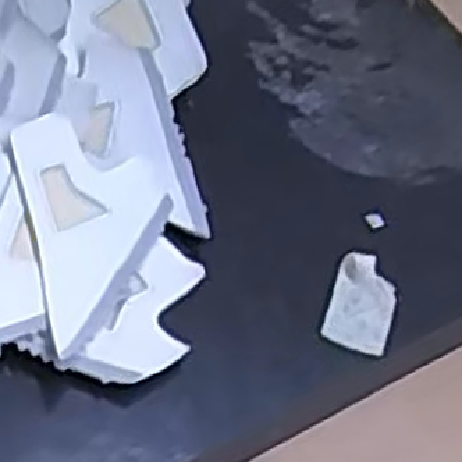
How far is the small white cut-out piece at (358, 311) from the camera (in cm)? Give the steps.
Edges: (374, 255), (347, 350)
Real size ≈ 3.3 cm
Apparent size = √((374 − 347)² + (350 − 255)²) = 99 px
Focal length ≈ 1070 px
Distance = focal length × real size / apparent size = 1070 × 3.3 / 99 = 35.7 cm
